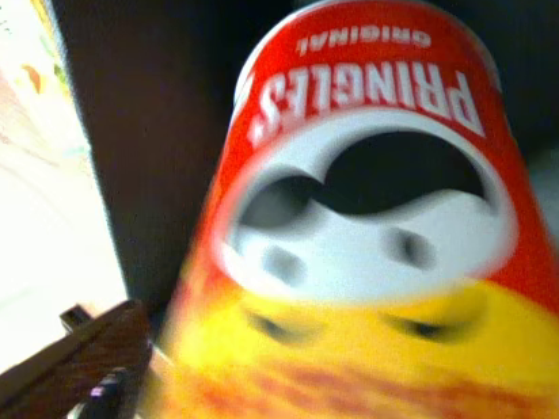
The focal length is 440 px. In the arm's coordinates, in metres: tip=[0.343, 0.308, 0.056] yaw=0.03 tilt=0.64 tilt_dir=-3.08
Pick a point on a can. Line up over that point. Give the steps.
Can: pixel (377, 301)
Going straight down, the gripper lands at: (451, 210)
Offset right in the picture ≈ 0.021 m, after correcting for the viewing angle (in raw pixels, the point is left of the landing spot)
Offset up in the picture ≈ 0.032 m, after correcting for the viewing angle (in raw pixels, the point is below the landing spot)
Picture right, in the arm's axes = (cos(yaw), sin(yaw)) = (cos(0.03), sin(0.03)) = (1.000, 0.030)
Picture up, in the arm's axes = (-sin(yaw), cos(yaw)) = (-0.030, 1.000)
Move = offset right × picture right + offset up × picture up = 0.021 × (1.000, 0.030) + 0.032 × (-0.030, 1.000) = (0.020, 0.033) m
New position = tip + move = (0.343, 0.308) + (0.020, 0.033) = (0.363, 0.341) m
Length of the move = √(0.020² + 0.033²) = 0.039 m
Lined up to begin with (within 0.02 m)? 0.039 ≥ 0.02, so no
